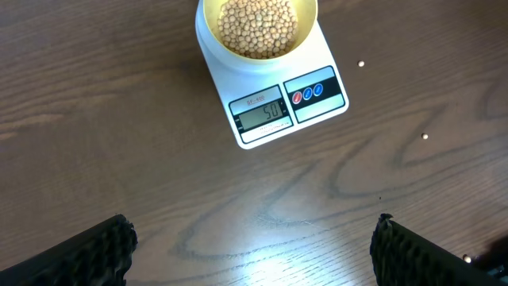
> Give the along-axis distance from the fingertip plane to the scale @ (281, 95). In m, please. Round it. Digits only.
0.24
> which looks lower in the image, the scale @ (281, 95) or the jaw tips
the jaw tips
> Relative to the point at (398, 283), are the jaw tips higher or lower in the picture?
higher
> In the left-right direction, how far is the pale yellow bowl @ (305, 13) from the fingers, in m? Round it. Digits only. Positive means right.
+0.06
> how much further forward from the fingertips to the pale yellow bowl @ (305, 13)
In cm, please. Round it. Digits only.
25
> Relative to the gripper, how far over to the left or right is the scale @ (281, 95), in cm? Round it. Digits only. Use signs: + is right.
+3
